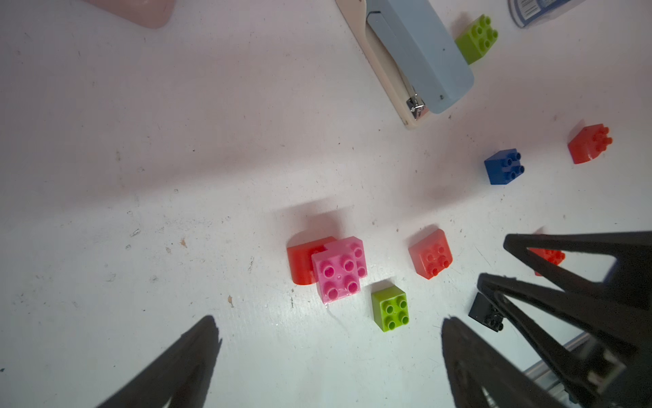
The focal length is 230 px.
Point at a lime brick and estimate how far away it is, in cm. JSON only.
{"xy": [388, 299], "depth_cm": 23.2}
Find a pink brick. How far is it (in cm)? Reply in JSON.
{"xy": [338, 264], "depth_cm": 17.5}
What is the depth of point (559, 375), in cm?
14.7
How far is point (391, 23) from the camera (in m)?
0.19
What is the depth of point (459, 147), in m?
0.27
